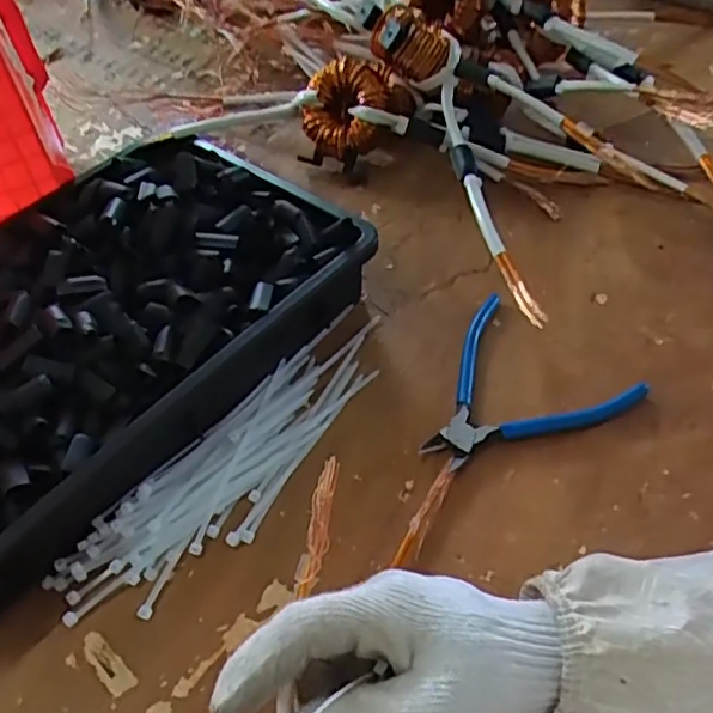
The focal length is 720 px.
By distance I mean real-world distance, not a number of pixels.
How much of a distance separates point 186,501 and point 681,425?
0.317 m

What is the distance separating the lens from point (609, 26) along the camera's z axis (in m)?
0.758

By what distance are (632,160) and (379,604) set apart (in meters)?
0.459

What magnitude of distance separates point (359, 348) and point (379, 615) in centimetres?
24.6

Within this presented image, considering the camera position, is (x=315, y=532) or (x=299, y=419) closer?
(x=315, y=532)

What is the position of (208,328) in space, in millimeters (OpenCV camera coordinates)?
(-93, -18, 453)

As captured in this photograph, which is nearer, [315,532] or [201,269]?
[315,532]

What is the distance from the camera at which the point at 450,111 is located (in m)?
0.598

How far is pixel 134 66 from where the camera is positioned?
82.0 cm

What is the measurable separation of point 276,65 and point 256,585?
586 mm

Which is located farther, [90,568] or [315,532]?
[90,568]

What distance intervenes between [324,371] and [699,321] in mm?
270

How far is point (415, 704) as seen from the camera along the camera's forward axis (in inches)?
11.14

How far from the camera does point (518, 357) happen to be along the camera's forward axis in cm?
49.8

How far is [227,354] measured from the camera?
43.8 cm

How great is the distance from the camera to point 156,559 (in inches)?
16.69

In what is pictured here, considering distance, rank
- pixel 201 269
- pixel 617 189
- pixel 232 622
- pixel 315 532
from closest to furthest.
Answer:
1. pixel 315 532
2. pixel 232 622
3. pixel 201 269
4. pixel 617 189

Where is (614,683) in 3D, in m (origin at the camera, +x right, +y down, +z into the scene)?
(0.110, 0.139, 0.306)

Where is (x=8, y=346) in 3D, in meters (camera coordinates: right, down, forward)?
(-0.218, -0.006, 0.451)

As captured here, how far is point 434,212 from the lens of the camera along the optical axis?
2.012 feet

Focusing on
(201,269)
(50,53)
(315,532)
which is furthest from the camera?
(50,53)

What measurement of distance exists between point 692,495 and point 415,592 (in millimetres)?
216

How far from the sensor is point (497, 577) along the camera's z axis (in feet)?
1.338
